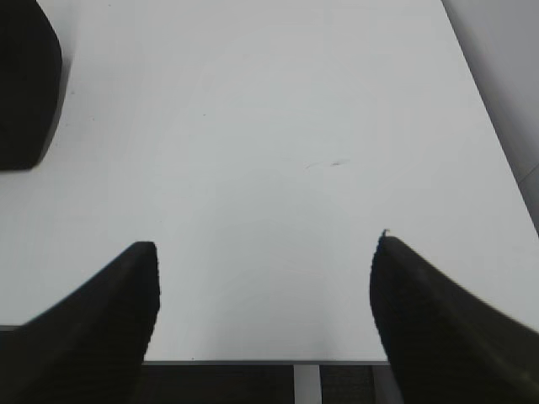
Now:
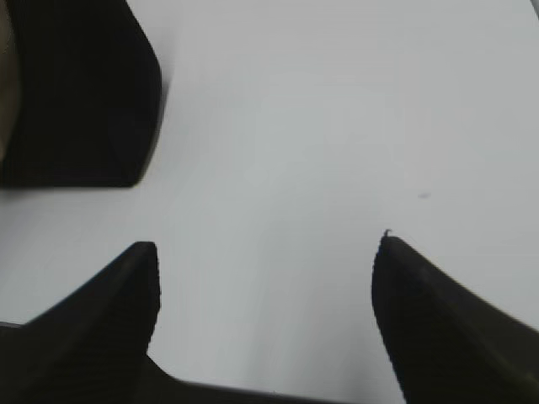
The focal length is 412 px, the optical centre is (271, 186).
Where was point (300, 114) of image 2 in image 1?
[214, 87]
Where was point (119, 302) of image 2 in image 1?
on the gripper
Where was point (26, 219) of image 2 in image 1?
out of view
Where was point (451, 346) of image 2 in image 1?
on the gripper
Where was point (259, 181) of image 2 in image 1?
[175, 156]
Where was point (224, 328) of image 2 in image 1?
hidden
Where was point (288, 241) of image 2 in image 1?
[207, 214]
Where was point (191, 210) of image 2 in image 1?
[101, 191]
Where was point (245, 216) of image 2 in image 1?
[161, 193]
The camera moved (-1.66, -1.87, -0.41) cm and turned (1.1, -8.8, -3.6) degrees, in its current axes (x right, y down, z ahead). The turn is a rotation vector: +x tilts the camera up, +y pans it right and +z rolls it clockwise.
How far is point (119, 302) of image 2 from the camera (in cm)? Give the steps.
In image 1: it moves with the camera, so can't triangulate
Estimated depth ≈ 9.1 cm
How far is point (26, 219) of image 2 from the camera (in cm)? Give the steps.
In image 1: out of view, so can't triangulate
Estimated depth ≈ 38.6 cm
